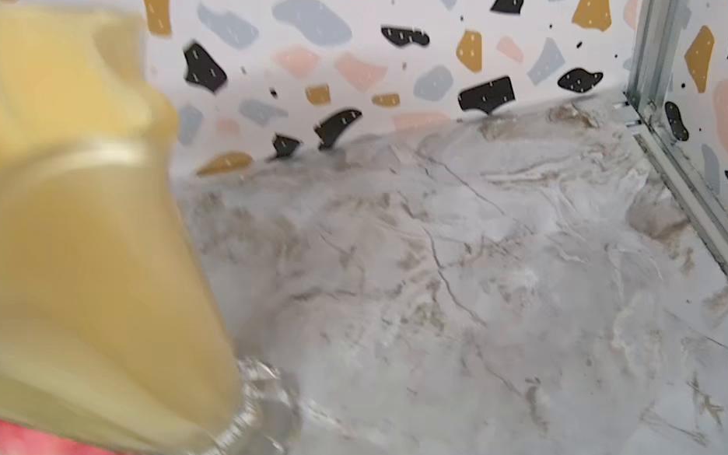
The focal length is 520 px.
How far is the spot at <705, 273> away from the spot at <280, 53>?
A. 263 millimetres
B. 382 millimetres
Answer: B
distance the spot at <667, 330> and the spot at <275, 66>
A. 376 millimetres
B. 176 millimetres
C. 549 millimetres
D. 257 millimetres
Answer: A
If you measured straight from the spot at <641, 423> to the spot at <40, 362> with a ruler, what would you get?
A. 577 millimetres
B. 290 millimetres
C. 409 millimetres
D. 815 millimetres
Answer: B
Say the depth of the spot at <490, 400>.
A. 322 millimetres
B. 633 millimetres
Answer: A
